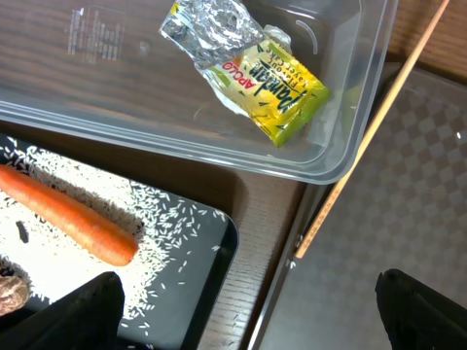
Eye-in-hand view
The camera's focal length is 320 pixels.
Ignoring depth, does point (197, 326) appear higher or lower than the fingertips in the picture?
lower
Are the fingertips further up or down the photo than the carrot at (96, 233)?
down
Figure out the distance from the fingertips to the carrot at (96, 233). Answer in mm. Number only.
205
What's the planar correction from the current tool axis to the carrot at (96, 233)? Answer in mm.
left by 126 / down by 84
